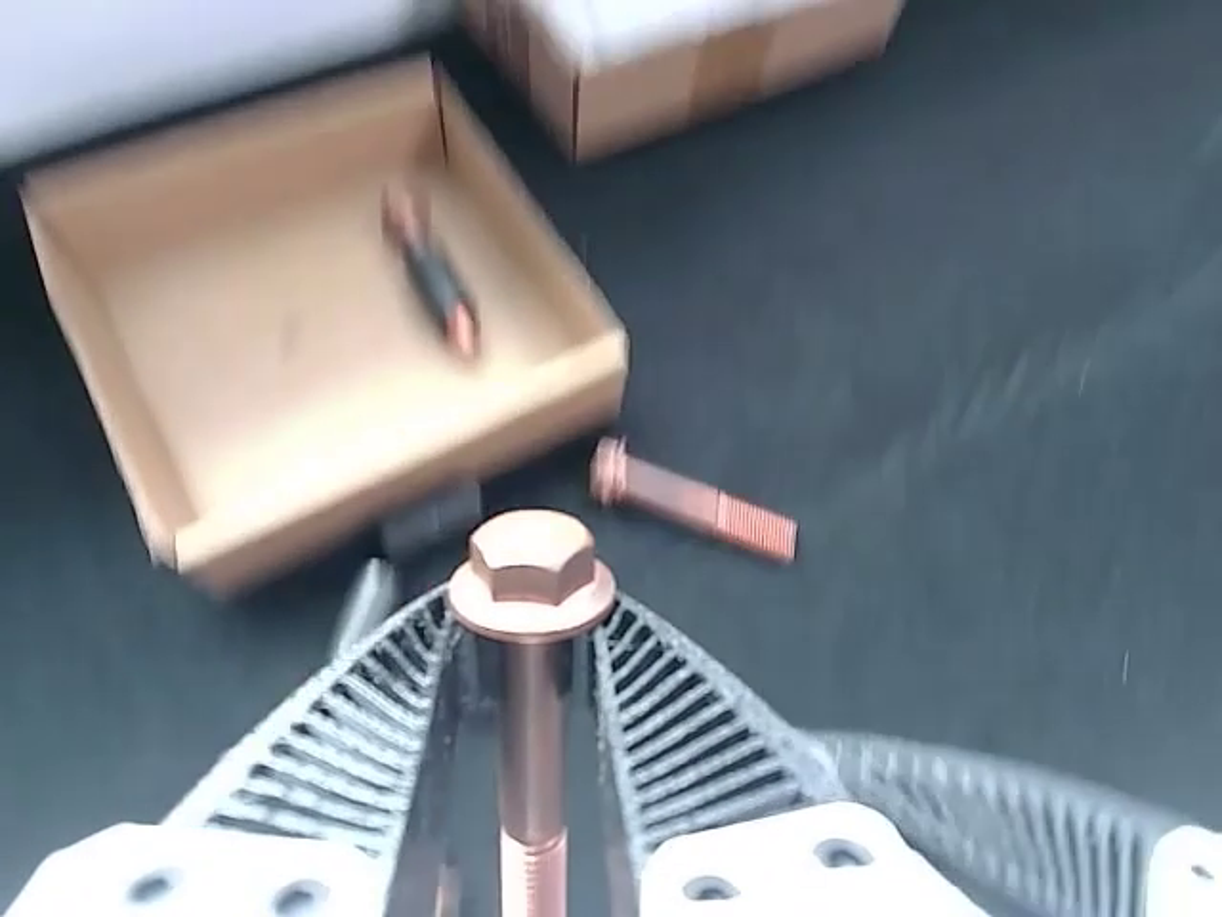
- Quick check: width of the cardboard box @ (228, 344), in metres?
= 0.167
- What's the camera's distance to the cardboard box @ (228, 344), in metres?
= 0.320
